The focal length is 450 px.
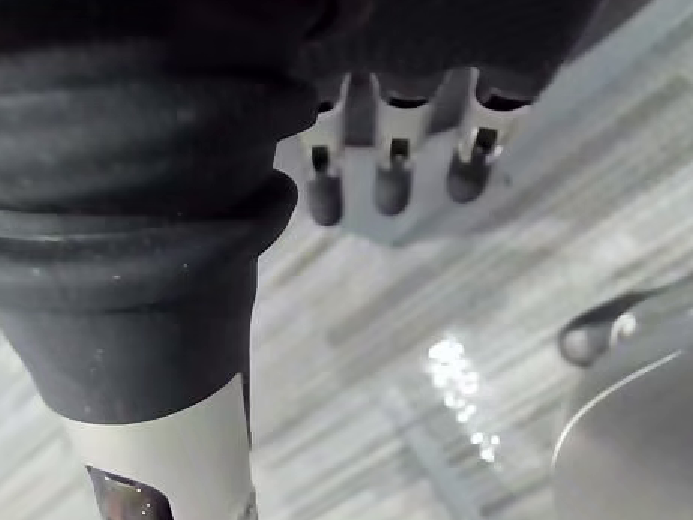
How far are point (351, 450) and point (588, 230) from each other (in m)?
0.43

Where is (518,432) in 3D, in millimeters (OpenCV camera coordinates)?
(214, 215, 555)

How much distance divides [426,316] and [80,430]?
0.56 metres

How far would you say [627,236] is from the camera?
508mm

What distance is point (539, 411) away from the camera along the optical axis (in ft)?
1.79

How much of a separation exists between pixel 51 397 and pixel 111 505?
24 mm

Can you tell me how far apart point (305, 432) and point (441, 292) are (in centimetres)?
29.7

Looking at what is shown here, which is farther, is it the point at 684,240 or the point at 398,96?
the point at 684,240

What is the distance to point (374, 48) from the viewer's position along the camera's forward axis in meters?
0.08

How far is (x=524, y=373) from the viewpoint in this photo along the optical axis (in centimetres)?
55.2

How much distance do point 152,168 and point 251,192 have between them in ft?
0.05

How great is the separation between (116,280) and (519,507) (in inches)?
24.92

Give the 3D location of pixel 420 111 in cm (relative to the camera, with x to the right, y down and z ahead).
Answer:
(2.3, -4.6, 14.1)

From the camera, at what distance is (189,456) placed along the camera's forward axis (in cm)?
7.2

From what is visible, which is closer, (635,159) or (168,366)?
(168,366)

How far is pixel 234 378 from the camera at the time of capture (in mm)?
73

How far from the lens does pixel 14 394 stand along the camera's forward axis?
980 millimetres

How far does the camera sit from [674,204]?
490 mm

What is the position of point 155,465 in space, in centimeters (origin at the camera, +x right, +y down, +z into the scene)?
(-2.9, 3.2, 7.0)

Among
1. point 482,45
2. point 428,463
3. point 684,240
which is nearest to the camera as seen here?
point 482,45

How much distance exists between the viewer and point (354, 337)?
0.65 meters

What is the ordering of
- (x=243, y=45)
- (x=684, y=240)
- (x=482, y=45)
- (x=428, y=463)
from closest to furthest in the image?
(x=243, y=45)
(x=482, y=45)
(x=684, y=240)
(x=428, y=463)

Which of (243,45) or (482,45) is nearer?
(243,45)
